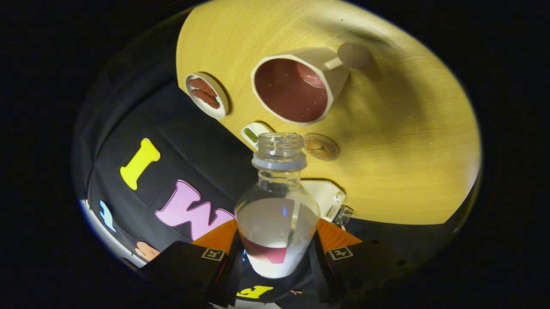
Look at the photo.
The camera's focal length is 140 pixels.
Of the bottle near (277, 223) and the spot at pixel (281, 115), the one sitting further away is the spot at pixel (281, 115).
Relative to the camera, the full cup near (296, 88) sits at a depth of 17cm.
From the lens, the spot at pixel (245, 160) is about 67cm away.
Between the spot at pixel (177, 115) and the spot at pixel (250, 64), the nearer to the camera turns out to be the spot at pixel (250, 64).
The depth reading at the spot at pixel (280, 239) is 7cm.
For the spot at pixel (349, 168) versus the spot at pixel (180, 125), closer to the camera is the spot at pixel (349, 168).
